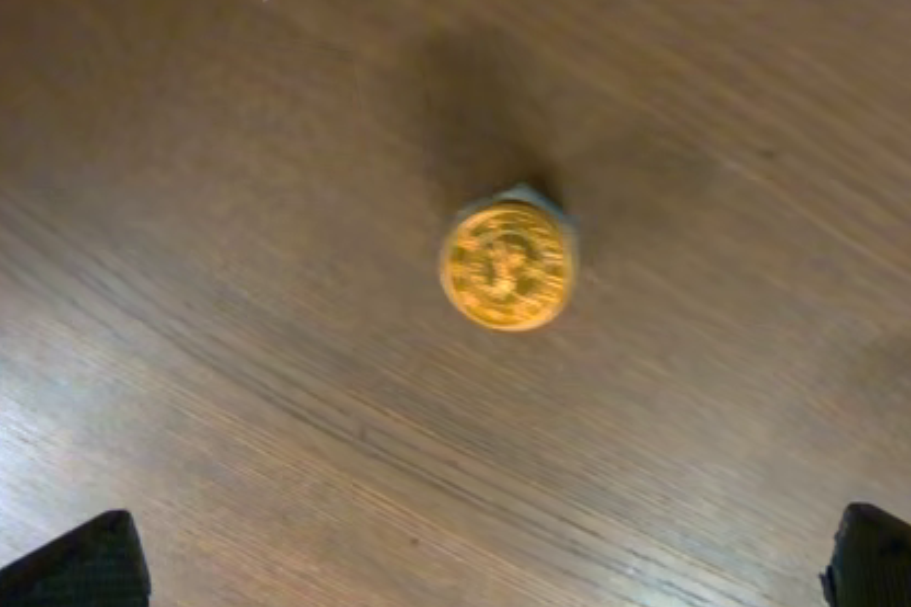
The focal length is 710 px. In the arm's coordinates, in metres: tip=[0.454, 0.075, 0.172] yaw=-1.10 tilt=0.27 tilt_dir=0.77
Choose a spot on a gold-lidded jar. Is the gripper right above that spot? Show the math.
Gold-lidded jar: at (509, 259)
Where the gripper would land: (527, 317)
Offset right in the image ~ -0.006 m
Offset up in the image ~ 0.019 m
Image right, in the arm's axes = (cos(yaw), sin(yaw)) = (cos(-1.10), sin(-1.10)) = (0.454, -0.891)
Image up, in the arm's axes = (-sin(yaw), cos(yaw)) = (0.891, 0.454)
Move = offset right * image right + offset up * image up = -0.006 * (0.454, -0.891) + 0.019 * (0.891, 0.454) = (0.014, 0.014) m
Target = tip + move = (0.454, 0.075) + (0.014, 0.014) = (0.468, 0.089) m
Length of the move = sqrt(0.014**2 + 0.014**2) = 0.01980 m
Lined up (within 0.02 m)? 0.01980 < 0.02, so yes
